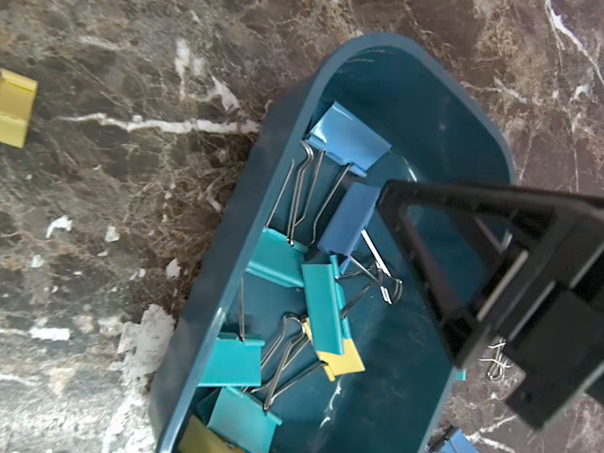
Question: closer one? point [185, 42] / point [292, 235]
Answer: point [185, 42]

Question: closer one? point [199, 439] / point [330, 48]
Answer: point [199, 439]

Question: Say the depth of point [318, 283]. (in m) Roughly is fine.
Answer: roughly 0.24 metres

